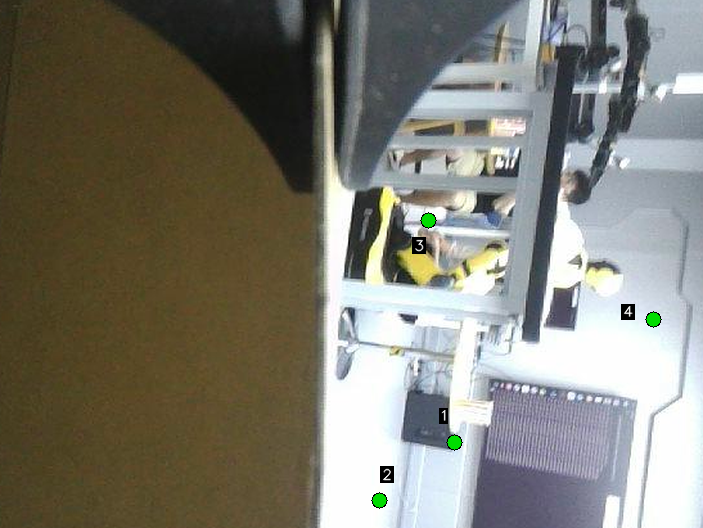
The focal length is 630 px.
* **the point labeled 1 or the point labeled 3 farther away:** the point labeled 1
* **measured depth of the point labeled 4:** 4.85 meters
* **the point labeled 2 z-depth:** 5.01 meters
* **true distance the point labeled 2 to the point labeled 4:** 2.52 meters
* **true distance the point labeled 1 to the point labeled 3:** 2.33 meters
